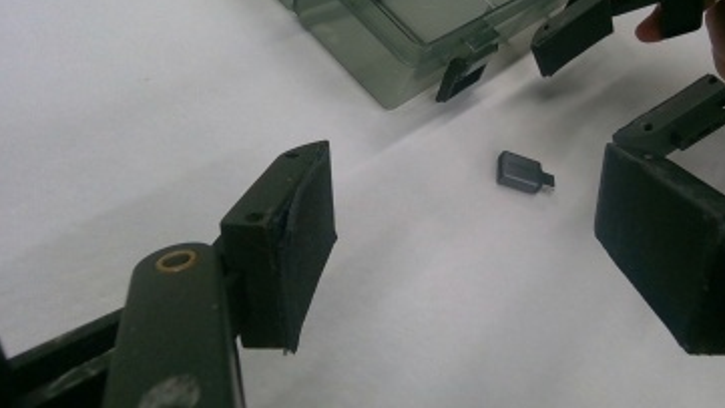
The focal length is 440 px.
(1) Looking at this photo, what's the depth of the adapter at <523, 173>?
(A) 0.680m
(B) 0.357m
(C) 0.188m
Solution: C
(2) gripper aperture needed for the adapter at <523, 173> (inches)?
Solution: 0.6in
